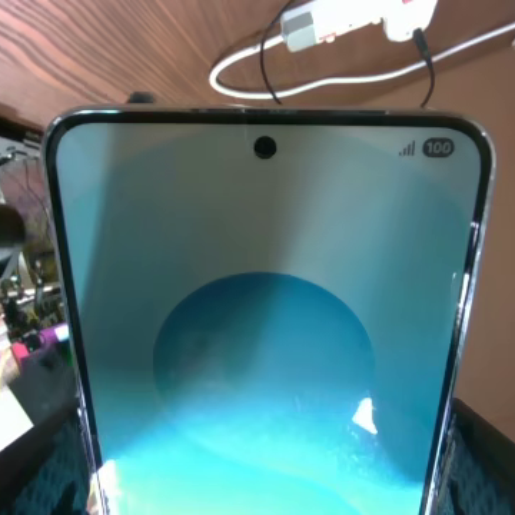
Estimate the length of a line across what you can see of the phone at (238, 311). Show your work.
True size ≈ 7.0 cm
Edge pixels: (67, 311), (468, 311)
Apparent size = 468 - 67 = 401 px
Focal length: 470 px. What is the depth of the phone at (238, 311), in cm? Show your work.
Distance from the camera = focal length * true size / apparent size = 470 * 7.0 / 401 = 8.2 cm
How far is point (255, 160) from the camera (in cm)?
7.3
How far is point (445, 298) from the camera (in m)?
0.079
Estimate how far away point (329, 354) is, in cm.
8.4
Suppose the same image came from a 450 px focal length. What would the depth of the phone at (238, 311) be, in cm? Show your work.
Distance from the camera = focal length * true size / apparent size = 450 * 7.0 / 401 = 7.9 cm
